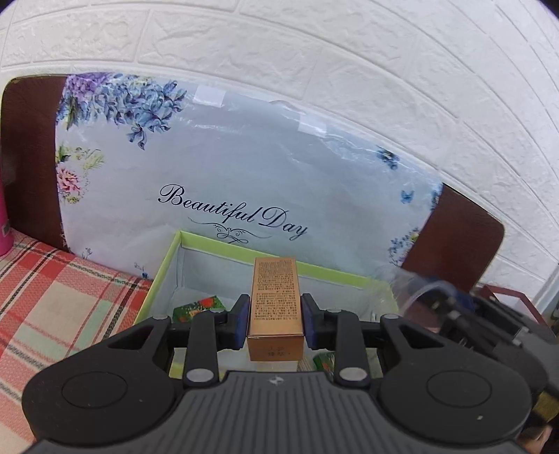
Query: Which has the larger depth value, the open green-rimmed box at (x=164, y=265) or the point at (x=109, y=422)?
Result: The open green-rimmed box at (x=164, y=265) is more distant.
Query: Please compute the straight-line distance between the gold carton at (x=274, y=304) and the open green-rimmed box at (x=164, y=265).
Result: It's about 153 millimeters.
Query: Can you tell how far the gold carton at (x=274, y=304) is from the camera?
Result: About 132 millimeters from the camera.
